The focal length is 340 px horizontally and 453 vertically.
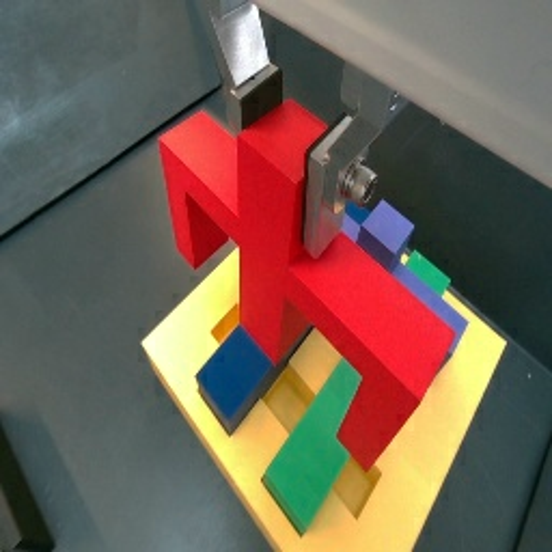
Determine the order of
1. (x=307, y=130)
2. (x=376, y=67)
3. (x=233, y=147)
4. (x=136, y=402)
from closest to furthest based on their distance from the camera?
1. (x=376, y=67)
2. (x=307, y=130)
3. (x=233, y=147)
4. (x=136, y=402)

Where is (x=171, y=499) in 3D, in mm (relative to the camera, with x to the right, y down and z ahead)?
(-84, 143, 285)

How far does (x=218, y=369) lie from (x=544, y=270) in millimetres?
313

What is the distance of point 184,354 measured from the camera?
11.20 inches

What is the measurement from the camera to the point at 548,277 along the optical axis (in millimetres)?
318

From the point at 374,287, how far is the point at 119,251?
338 millimetres

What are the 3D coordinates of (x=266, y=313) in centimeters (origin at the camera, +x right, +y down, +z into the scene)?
(-0.2, 1.5, 17.5)

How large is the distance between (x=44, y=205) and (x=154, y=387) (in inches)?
9.29

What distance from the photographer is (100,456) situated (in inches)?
11.72

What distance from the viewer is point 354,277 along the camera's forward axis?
0.141 metres

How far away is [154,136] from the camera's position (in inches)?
19.02

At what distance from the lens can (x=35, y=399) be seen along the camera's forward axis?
316 mm

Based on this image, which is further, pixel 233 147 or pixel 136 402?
pixel 136 402

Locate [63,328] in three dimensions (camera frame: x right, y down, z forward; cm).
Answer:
(-21.6, 4.2, 34.9)

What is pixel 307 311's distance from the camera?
0.146m

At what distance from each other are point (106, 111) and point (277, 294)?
40.1 centimetres

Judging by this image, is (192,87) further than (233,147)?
Yes

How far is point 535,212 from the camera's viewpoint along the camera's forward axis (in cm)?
30.6

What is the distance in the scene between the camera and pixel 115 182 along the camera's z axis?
1.448ft

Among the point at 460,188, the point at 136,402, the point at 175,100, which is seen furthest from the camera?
the point at 175,100

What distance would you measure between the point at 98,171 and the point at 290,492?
0.397 meters

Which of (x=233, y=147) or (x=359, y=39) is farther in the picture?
(x=233, y=147)

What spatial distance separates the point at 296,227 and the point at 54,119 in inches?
16.49
